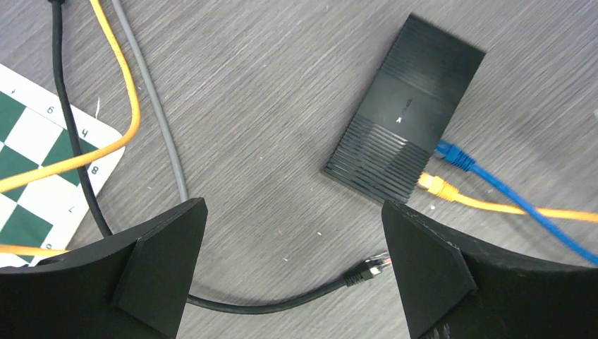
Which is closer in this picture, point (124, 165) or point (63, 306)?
point (63, 306)

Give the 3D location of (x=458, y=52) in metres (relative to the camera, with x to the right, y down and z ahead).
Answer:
(0.120, -0.088, 0.227)

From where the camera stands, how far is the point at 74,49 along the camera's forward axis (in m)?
0.262

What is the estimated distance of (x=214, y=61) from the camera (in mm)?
259

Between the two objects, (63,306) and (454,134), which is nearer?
(63,306)

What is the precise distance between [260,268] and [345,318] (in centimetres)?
8.0

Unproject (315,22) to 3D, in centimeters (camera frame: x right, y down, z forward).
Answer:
(1.4, -12.5, 25.9)

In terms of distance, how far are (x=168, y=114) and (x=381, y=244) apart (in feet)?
0.680

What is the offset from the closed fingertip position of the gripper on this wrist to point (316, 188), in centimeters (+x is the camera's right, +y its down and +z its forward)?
(1.7, -0.3, 10.1)

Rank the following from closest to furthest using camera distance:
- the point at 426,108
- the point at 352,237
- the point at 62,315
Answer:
the point at 62,315 → the point at 426,108 → the point at 352,237

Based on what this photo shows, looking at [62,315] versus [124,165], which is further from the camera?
[124,165]

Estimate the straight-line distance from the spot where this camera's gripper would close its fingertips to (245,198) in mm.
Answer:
110

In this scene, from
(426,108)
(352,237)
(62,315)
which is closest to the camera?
(62,315)

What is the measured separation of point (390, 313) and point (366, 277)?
4.0 cm

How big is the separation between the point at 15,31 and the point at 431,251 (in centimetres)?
36.6

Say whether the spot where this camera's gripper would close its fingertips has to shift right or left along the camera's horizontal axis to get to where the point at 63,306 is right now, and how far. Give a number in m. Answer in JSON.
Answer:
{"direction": "left", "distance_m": 0.044}

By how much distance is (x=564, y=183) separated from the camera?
0.246 metres

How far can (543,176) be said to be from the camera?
0.247 metres

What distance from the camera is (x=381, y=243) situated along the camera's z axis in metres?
0.247

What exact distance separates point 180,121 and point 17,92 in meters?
0.145

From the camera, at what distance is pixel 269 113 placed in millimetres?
255

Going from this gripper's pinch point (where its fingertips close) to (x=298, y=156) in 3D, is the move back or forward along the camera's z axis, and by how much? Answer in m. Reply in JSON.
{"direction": "forward", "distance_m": 0.103}

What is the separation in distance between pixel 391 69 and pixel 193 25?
0.560 feet

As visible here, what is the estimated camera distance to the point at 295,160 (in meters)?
0.252

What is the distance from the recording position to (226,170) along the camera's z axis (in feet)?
0.831

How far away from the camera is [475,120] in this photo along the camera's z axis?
25.1cm

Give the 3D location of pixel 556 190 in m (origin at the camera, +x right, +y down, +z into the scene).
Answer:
(0.210, 0.017, 0.246)
